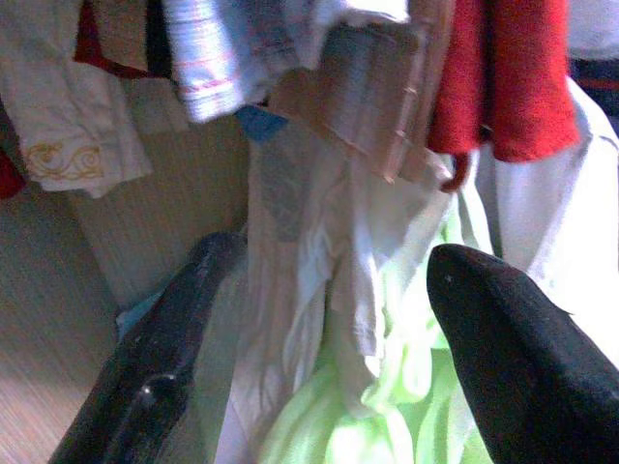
range to the spot at pixel (473, 202) (cm) = 24
less depth (the spot at pixel (559, 193) vs the spot at pixel (430, 424)) = spot at pixel (559, 193)
the green dress at (387, 416) camera depth (cm) = 30
proximity winner the spot at pixel (371, 368) vs the spot at pixel (436, 26) = spot at pixel (436, 26)
